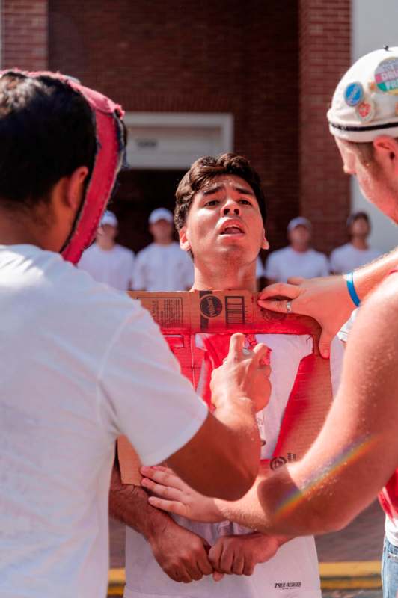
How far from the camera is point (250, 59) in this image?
13.3 metres

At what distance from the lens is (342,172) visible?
10.4 meters

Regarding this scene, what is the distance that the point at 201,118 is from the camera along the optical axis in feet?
43.4

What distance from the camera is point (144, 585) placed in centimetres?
247

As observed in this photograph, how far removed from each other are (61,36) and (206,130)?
8.43ft

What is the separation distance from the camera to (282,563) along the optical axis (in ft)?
8.07

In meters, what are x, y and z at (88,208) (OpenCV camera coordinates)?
(-0.22, -0.18, 1.77)

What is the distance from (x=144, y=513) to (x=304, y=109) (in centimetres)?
865

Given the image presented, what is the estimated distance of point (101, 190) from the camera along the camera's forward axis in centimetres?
177

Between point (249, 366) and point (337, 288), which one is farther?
point (337, 288)

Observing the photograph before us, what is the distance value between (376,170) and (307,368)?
848 millimetres

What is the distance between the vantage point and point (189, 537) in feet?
7.76

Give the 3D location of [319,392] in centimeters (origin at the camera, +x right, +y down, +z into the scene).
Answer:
(34, 26, 249)

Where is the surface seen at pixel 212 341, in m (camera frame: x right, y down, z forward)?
(0.04, 0.12, 2.51)

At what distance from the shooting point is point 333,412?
5.72 feet

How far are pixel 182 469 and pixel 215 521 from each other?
0.62 metres

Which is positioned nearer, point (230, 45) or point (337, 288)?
point (337, 288)

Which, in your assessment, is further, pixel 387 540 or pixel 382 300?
pixel 387 540

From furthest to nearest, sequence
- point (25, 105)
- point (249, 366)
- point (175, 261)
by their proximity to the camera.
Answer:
point (175, 261) > point (249, 366) > point (25, 105)

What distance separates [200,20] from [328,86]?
364 cm

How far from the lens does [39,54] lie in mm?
10367

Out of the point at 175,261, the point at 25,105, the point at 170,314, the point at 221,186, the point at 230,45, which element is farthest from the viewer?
the point at 230,45

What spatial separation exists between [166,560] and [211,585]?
17 centimetres
